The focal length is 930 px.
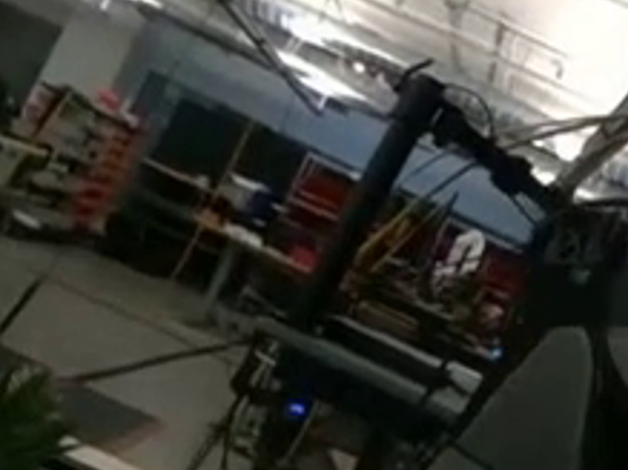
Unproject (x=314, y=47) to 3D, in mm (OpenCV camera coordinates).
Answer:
(15, -1032, 5194)

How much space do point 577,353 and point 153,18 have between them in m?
5.361

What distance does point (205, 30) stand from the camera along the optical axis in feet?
17.267

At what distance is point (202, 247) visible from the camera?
5222mm

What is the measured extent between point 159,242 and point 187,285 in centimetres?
27.4

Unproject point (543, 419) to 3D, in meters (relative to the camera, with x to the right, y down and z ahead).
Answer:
(0.020, 0.016, 0.078)

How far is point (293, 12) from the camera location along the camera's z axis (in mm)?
5183

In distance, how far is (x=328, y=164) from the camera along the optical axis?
5212mm

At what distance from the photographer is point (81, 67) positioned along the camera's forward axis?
17.227 feet

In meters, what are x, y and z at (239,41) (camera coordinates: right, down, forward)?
(-0.386, -1.062, 5.257)

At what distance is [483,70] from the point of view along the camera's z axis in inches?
203.03

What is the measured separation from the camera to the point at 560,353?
95mm

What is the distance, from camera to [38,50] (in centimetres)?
524.8

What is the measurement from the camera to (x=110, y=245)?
206.33 inches
